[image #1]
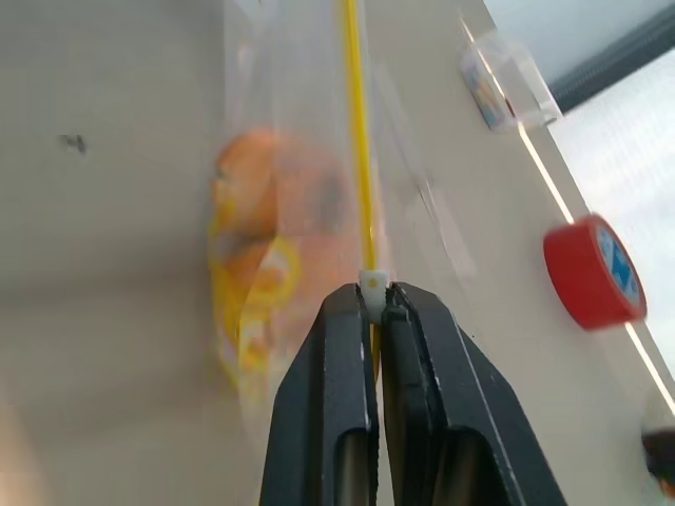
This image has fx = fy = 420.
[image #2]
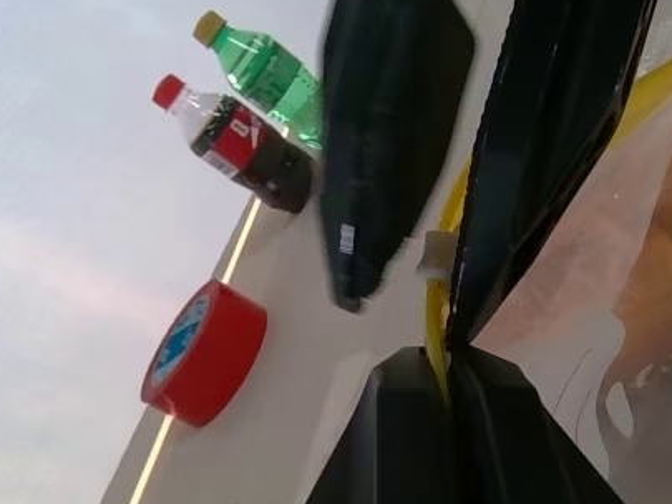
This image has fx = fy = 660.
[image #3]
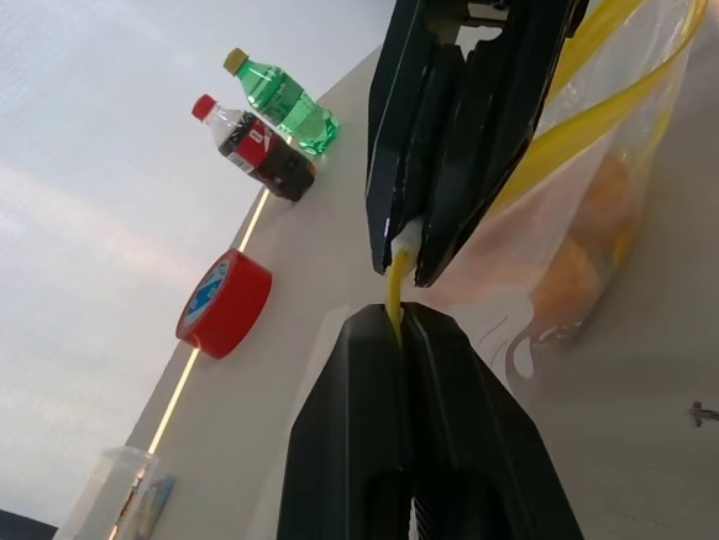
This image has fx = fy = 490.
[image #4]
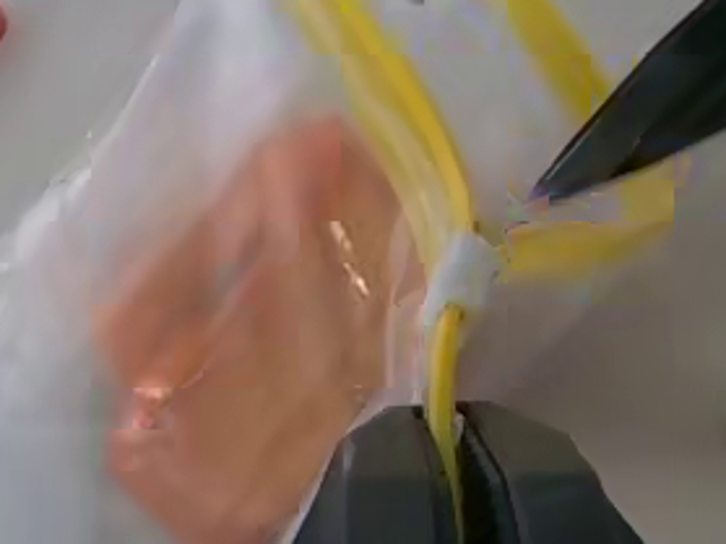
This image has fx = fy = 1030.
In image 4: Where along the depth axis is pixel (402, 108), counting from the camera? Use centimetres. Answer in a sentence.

Judging by eye, pixel (402, 108) is 14.2 cm from the camera.

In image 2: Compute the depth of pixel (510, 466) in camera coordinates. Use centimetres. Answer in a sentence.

The camera is separated from pixel (510, 466) by 6.4 cm.

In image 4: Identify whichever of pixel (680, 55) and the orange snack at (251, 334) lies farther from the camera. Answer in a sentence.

Checking pixel (680, 55) against the orange snack at (251, 334), the farther from the camera turns out to be the orange snack at (251, 334).

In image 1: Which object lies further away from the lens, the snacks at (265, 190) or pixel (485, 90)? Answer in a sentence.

Of the snacks at (265, 190) and pixel (485, 90), the one farther from the camera is pixel (485, 90).

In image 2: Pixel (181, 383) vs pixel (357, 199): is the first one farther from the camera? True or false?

True

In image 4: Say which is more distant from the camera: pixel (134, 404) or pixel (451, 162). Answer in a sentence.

Of pixel (134, 404) and pixel (451, 162), the one with the larger depth is pixel (134, 404).

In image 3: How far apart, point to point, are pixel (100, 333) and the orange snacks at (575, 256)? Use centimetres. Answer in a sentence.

Taking depth into account, pixel (100, 333) and the orange snacks at (575, 256) are 77.0 cm apart.

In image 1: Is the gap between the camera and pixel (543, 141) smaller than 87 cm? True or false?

True

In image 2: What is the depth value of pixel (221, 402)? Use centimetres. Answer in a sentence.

Seen from the camera, pixel (221, 402) lies at a depth of 49.8 cm.

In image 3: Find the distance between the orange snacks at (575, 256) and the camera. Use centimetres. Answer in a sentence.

The distance from the camera to the orange snacks at (575, 256) is 19.9 cm.

